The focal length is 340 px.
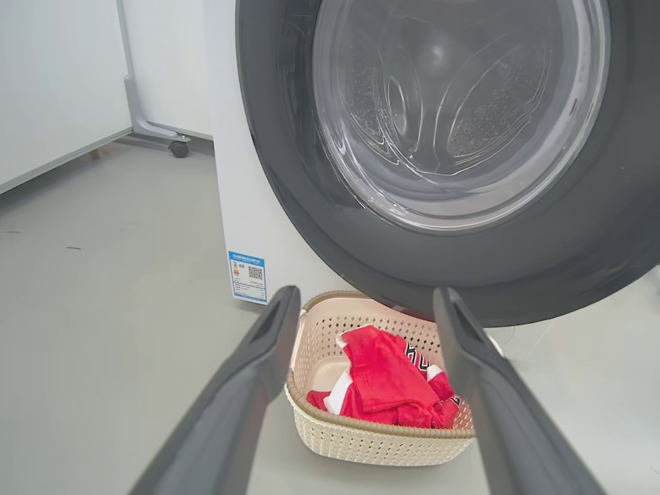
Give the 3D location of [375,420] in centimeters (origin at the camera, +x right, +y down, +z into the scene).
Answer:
(5.4, 20.6, 38.6)

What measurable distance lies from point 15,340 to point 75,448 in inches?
7.60

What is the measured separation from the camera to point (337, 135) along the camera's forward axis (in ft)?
1.298

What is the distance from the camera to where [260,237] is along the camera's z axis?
511mm

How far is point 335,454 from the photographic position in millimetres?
406

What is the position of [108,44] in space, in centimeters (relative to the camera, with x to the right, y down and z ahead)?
(-59.6, -54.9, 97.8)

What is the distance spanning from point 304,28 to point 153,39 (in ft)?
2.891

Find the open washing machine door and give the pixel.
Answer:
[655,172]

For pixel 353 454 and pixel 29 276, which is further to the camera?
pixel 29 276

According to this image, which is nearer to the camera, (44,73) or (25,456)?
(25,456)

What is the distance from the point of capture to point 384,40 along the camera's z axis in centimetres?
35.2

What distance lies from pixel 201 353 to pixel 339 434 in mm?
262

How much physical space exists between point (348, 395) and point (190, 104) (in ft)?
3.282

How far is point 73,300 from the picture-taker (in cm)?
55.3

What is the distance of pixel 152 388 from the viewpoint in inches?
18.27

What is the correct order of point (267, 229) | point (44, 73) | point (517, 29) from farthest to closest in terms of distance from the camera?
point (44, 73), point (267, 229), point (517, 29)

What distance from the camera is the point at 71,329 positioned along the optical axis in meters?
0.513

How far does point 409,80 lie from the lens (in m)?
0.372
